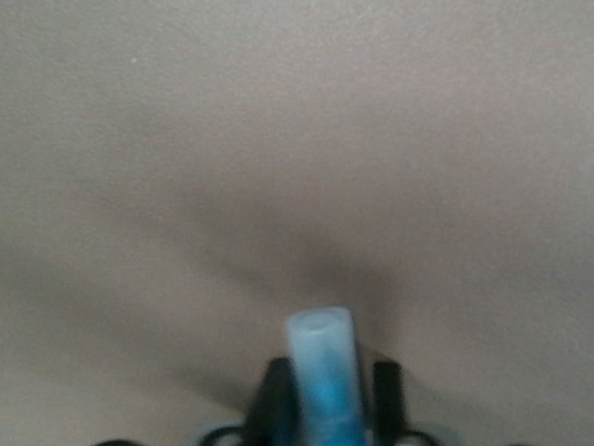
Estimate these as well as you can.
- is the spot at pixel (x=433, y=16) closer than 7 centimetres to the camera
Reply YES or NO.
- NO
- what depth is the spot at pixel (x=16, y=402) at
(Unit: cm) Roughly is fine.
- About 18 centimetres.
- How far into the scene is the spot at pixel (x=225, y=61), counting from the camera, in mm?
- It's roughly 143 millimetres from the lens.
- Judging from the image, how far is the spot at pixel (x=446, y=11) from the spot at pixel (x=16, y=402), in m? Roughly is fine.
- It comes to 0.15 metres.
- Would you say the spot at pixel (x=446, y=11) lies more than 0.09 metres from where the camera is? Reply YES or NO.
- YES
